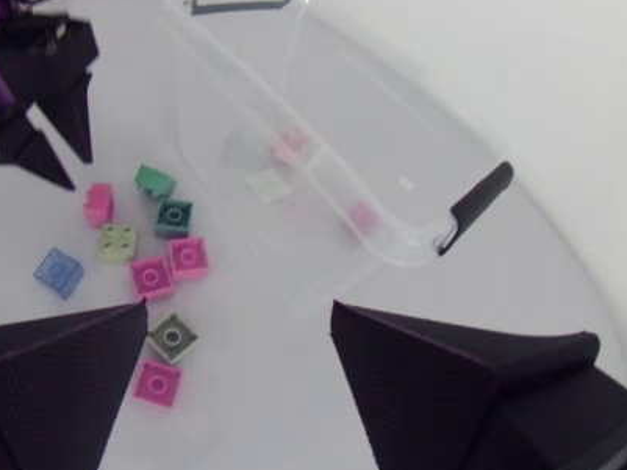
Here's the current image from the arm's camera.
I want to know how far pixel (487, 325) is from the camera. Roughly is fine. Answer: 39 cm
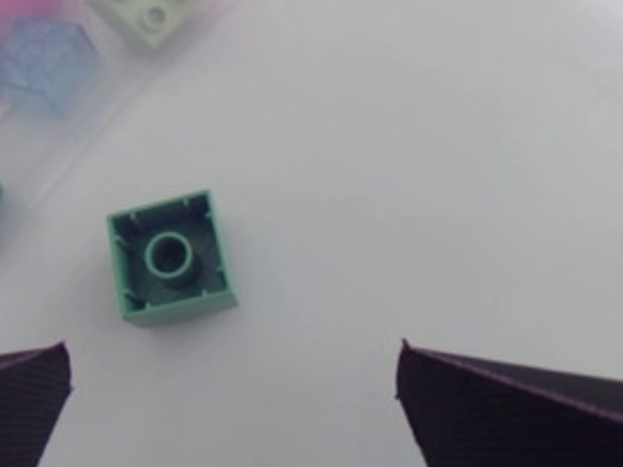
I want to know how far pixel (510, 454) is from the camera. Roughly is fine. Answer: 7 cm
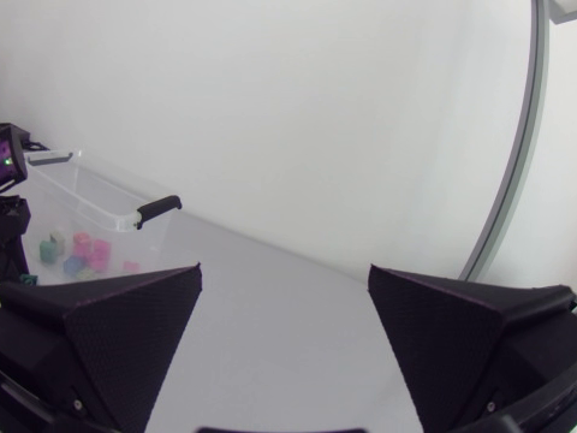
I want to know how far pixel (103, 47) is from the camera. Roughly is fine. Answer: 67 cm
